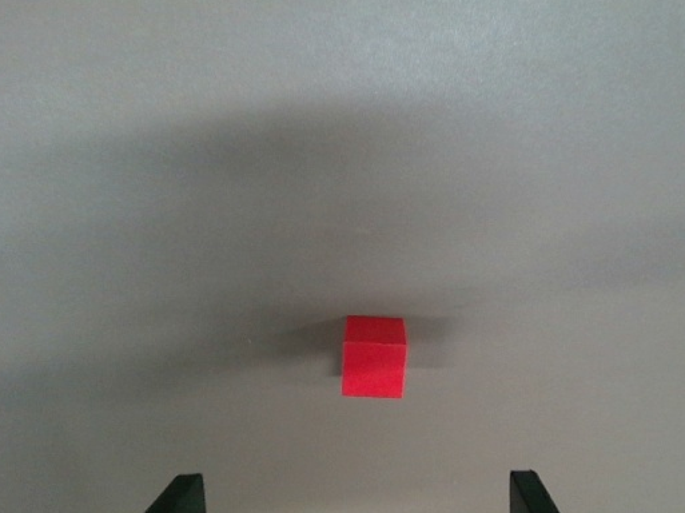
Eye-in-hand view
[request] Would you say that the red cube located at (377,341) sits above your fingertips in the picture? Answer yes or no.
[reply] yes
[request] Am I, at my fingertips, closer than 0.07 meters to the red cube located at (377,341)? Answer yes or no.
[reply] no
